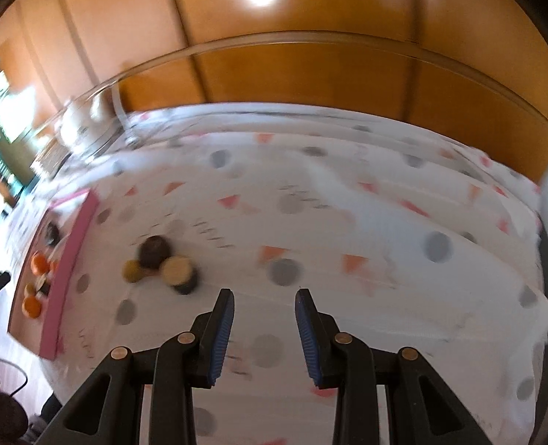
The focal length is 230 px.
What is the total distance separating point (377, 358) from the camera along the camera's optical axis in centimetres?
6.7

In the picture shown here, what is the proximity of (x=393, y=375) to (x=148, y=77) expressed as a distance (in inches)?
24.20

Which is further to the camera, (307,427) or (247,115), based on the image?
(247,115)

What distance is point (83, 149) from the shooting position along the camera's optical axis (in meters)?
0.415

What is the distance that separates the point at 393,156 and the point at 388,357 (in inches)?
10.06

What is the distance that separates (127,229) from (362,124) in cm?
40.0

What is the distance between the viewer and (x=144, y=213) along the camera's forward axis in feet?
0.960

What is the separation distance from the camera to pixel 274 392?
0.152 metres

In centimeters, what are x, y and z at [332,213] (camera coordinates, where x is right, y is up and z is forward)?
(6.7, 1.0, 25.6)

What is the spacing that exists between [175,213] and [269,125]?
205mm

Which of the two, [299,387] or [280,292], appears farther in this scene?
[280,292]

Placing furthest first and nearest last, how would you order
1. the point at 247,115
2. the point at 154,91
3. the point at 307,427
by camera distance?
the point at 154,91 → the point at 247,115 → the point at 307,427

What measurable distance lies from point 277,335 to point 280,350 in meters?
0.014

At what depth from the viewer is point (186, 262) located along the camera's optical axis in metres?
0.211

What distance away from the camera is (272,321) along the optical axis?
0.192 metres

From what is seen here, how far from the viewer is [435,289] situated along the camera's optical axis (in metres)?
0.181

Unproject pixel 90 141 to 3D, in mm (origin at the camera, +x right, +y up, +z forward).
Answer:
(-464, 219, 413)

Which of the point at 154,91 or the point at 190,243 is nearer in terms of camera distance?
the point at 190,243

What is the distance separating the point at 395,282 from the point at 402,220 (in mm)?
63

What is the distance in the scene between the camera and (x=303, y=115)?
364 millimetres

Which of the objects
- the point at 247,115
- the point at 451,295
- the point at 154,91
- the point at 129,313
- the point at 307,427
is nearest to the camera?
the point at 307,427

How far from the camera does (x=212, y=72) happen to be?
36.3cm

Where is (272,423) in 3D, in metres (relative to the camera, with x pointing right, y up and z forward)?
(0.001, -0.166, 0.134)
